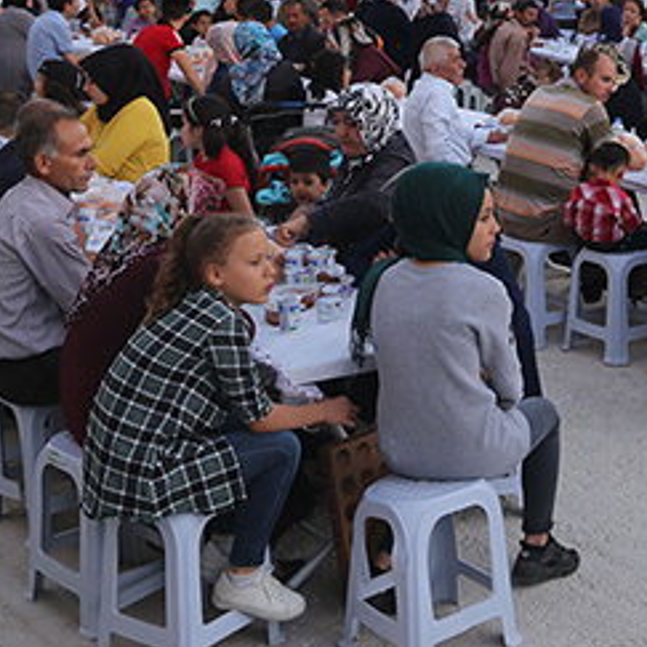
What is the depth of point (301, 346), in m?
4.828
